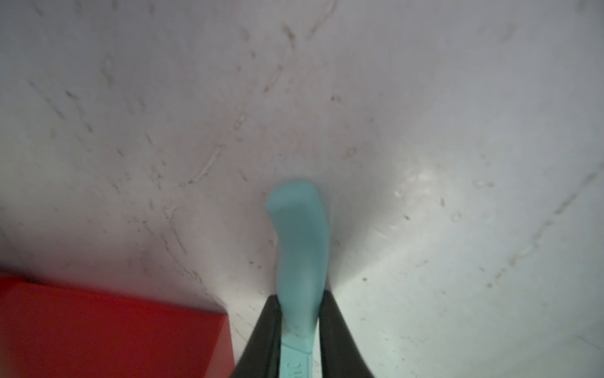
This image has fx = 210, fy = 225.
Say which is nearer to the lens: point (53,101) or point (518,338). Point (53,101)
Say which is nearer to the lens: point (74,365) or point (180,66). Point (180,66)
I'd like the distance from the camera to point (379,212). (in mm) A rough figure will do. 70 mm
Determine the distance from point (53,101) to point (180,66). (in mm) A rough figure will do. 47 mm
